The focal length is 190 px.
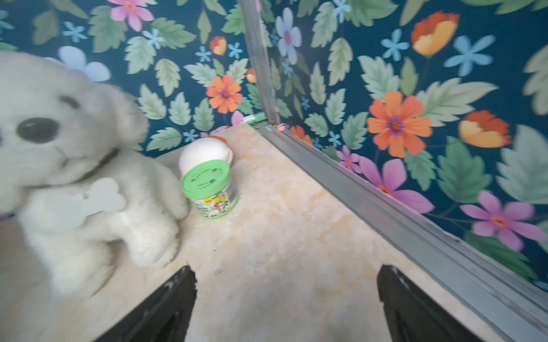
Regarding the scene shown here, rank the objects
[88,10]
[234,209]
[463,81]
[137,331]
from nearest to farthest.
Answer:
[137,331], [463,81], [234,209], [88,10]

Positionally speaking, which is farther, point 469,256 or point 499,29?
point 469,256

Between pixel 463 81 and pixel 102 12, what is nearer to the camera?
pixel 463 81

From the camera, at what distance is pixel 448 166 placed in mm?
228

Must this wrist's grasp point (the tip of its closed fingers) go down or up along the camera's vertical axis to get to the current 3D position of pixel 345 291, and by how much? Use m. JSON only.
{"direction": "down", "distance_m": 0.059}

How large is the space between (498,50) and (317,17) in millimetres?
234

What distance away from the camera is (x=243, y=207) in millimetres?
282

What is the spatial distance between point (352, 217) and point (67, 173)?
29.2 centimetres

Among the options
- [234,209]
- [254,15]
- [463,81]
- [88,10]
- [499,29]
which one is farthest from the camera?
[254,15]

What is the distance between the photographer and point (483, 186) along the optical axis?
20.6 cm

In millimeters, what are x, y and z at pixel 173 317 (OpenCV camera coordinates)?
(-46, 60, 81)

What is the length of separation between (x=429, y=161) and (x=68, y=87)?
1.254ft

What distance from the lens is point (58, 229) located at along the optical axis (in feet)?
0.63

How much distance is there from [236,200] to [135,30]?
35.4cm

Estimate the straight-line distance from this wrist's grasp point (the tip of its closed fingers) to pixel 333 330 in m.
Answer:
0.11

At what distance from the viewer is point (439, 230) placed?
0.23 m

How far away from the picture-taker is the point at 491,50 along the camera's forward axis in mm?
164

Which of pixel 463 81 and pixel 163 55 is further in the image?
pixel 163 55

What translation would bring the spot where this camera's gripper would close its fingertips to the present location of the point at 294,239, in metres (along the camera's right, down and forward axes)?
(0.017, 0.030, 0.136)

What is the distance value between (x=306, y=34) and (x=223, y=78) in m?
0.22

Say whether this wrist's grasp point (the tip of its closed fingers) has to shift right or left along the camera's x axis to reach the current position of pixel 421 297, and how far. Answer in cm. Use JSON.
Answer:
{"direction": "right", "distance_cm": 5.1}

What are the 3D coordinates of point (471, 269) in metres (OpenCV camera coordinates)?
(0.189, 0.095, 0.190)

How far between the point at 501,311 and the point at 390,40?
27.0cm

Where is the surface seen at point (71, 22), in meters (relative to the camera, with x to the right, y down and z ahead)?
(-0.345, -0.222, 0.315)

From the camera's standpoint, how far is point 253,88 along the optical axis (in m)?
0.51

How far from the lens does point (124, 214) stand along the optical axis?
0.20 m

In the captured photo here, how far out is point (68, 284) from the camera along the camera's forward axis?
20.0 centimetres
